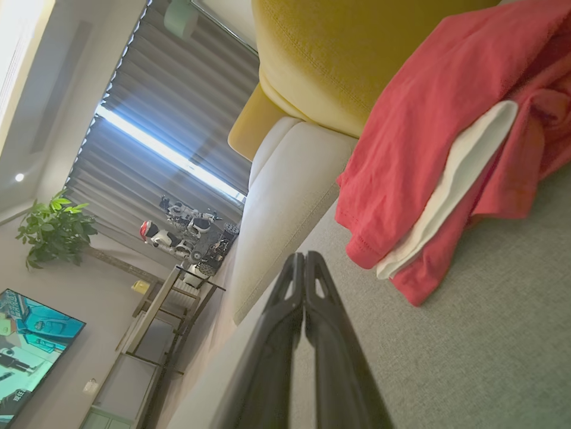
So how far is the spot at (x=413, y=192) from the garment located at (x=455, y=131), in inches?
Roughly 1.8 inches in a straight line.
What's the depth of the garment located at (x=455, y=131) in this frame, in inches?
Depth: 6.7 inches.
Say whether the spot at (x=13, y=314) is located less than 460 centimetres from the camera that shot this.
yes
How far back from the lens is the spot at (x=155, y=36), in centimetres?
That's 337.3 centimetres.
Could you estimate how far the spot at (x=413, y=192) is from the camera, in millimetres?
The spot at (x=413, y=192) sits about 197 millimetres away.
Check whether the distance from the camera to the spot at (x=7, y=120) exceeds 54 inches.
yes
